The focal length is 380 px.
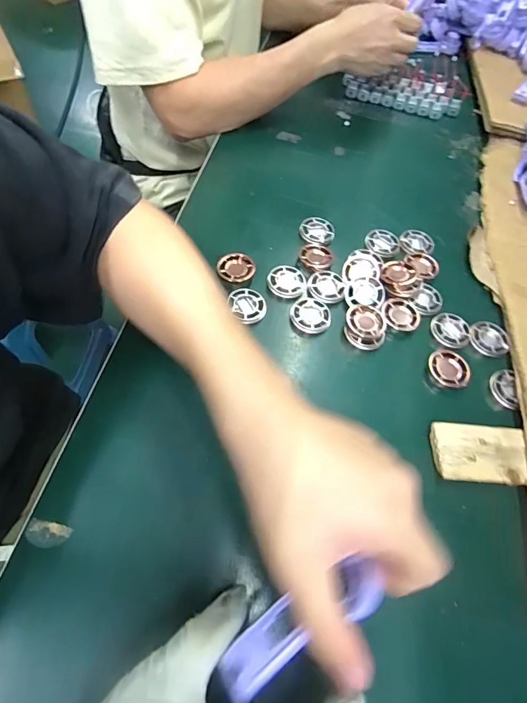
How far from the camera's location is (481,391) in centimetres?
37.7

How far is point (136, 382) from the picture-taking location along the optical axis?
1.068ft

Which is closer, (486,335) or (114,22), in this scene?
(486,335)

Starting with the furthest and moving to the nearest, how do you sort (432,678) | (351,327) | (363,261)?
(363,261) > (351,327) > (432,678)

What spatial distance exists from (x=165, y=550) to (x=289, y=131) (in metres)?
0.558

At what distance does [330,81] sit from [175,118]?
0.300 meters

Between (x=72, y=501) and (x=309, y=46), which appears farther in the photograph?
(x=309, y=46)

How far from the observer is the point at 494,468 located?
1.039 ft

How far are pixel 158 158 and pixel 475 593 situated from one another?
2.414 ft

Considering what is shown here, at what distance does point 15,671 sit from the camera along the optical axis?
0.244 m

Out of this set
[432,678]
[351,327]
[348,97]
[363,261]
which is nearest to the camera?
[432,678]

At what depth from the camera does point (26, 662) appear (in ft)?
0.810

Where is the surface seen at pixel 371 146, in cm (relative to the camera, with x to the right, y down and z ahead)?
(16.1, -30.6, 56.8)

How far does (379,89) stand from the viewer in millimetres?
623

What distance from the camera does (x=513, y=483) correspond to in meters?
0.313

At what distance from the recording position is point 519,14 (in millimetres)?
691

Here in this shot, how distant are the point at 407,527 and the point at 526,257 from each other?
0.413 m

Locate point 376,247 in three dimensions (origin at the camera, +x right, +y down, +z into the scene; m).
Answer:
(0.131, -0.121, 0.441)

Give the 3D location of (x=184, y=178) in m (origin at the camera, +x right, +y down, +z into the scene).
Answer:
(-0.145, -0.315, 0.693)

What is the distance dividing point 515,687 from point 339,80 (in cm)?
78.3

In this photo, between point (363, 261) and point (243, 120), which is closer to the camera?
point (363, 261)

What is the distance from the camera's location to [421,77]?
64.8 centimetres

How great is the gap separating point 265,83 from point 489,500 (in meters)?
0.542
